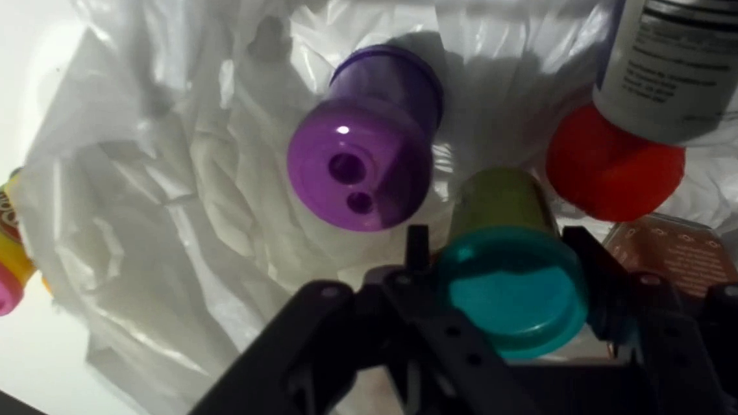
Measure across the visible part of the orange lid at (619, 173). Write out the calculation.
True size ≈ 4.3 cm
Edge pixels: (551, 140), (667, 197)
Size in the image = sqrt((667 - 551)^2 + (197 - 140)^2) = 129 px
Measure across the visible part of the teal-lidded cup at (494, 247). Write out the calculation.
True size ≈ 6.4 cm
Edge pixels: (462, 186), (549, 351)
Size in the image = sqrt((549 - 462)^2 + (351 - 186)^2) = 187 px
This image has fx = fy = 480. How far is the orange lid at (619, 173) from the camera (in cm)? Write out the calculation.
Depth = focal length * true size / size in the image = 480 * 4.3 / 129 = 16.0 cm
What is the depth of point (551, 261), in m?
0.14
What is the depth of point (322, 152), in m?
0.14
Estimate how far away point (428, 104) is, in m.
0.17
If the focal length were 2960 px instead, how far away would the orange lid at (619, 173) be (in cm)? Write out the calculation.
Depth = focal length * true size / size in the image = 2960 * 4.3 / 129 = 98.7 cm
